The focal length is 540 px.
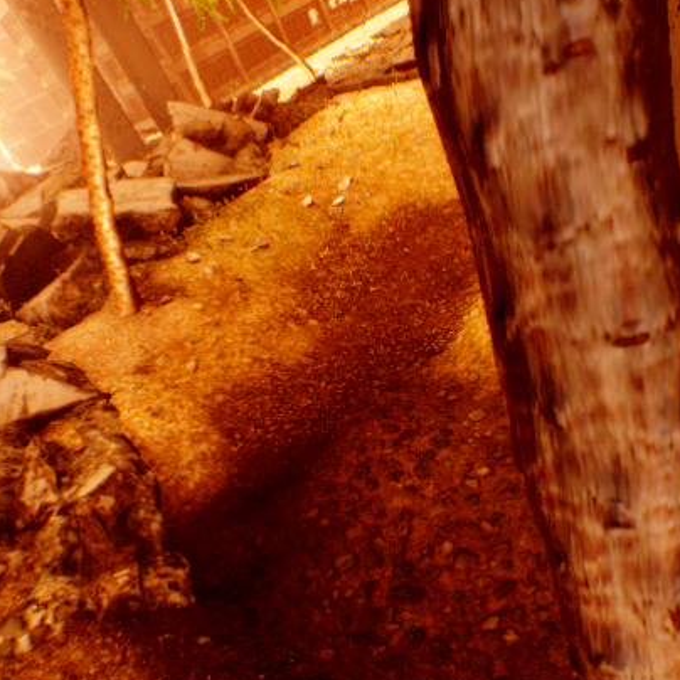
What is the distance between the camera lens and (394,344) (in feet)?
38.7

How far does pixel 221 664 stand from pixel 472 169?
6.85 meters

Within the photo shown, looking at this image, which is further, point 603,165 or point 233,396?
point 233,396

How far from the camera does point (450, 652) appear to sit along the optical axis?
5864mm

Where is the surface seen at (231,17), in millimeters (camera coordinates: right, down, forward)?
(-9339, -28013, 49198)

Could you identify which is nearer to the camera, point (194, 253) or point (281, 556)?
point (281, 556)

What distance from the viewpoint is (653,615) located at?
2.59ft

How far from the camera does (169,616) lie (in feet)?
21.8

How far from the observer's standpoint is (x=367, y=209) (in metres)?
13.8

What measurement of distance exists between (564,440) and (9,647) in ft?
25.6

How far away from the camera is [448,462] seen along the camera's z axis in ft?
27.7

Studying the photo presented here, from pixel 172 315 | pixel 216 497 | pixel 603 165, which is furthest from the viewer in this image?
pixel 172 315

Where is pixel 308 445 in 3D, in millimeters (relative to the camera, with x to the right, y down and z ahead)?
(-539, 1903, 9594)

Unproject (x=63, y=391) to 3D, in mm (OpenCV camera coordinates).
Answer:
(-4925, 949, 9918)

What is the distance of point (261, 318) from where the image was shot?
11705 mm

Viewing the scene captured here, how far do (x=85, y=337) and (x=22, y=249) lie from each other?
173 inches

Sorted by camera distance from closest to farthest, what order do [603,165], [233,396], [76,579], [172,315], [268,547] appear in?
[603,165]
[76,579]
[268,547]
[233,396]
[172,315]

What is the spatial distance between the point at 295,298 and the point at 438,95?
451 inches

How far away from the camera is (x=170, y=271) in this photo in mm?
12524

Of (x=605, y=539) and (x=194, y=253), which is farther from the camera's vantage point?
(x=194, y=253)

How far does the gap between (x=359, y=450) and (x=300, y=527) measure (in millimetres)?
1682

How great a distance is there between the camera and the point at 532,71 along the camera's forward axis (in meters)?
0.65

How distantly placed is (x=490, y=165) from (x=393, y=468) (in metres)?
8.38
